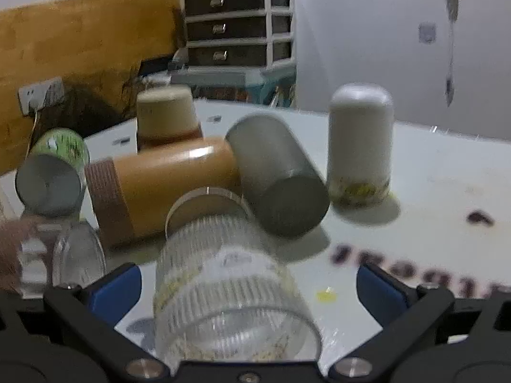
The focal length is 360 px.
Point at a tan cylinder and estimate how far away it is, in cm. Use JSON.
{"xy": [134, 190], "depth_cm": 26.3}
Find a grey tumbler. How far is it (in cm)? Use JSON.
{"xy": [285, 192], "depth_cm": 26.6}
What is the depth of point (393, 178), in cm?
37.4
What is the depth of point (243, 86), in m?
1.072
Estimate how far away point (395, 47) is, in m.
1.034
